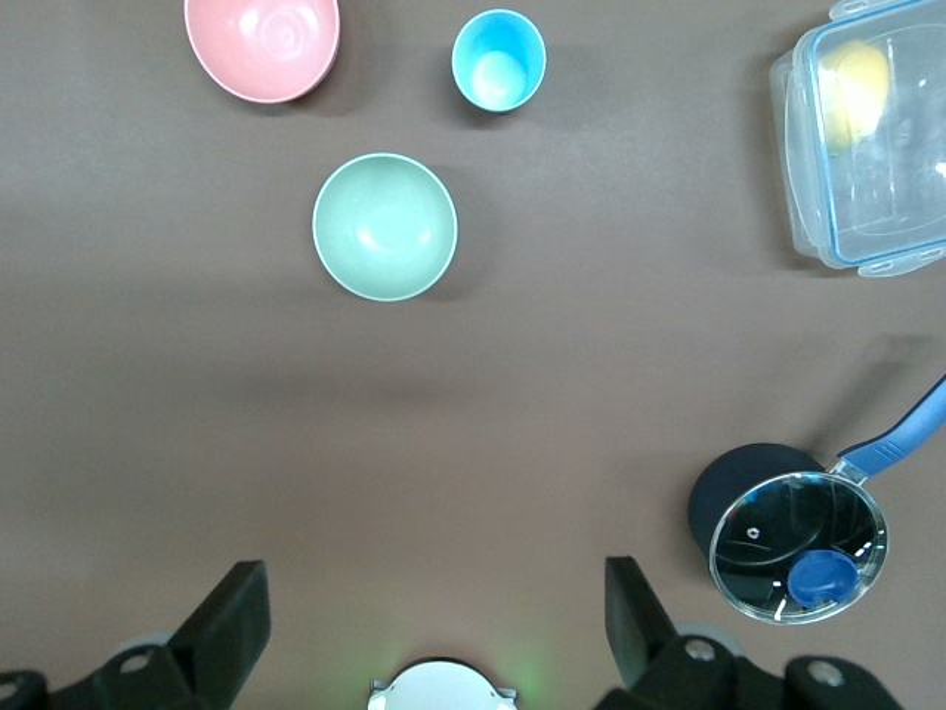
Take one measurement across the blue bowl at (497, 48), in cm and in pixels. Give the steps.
Physical size: about 8.2 cm
Edges: (453, 60), (546, 60)
Size in pixels = 546 - 453 = 93 px
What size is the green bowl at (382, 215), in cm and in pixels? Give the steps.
Physical size: about 13.6 cm
Edges: (385, 154), (385, 301)
Size in pixels = 301 - 154 = 147 px
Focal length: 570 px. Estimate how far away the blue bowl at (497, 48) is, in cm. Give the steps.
Depth = focal length * physical size / size in pixels = 570 * 8.2 / 93 = 50.3 cm
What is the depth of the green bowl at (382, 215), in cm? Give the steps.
Depth = focal length * physical size / size in pixels = 570 * 13.6 / 147 = 52.7 cm
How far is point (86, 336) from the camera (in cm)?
62.8
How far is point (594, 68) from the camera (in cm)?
54.0
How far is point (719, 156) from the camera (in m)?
0.556
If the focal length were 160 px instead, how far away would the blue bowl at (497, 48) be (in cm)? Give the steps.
Depth = focal length * physical size / size in pixels = 160 * 8.2 / 93 = 14.1 cm
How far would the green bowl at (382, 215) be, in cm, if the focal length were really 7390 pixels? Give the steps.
Depth = focal length * physical size / size in pixels = 7390 * 13.6 / 147 = 683.7 cm
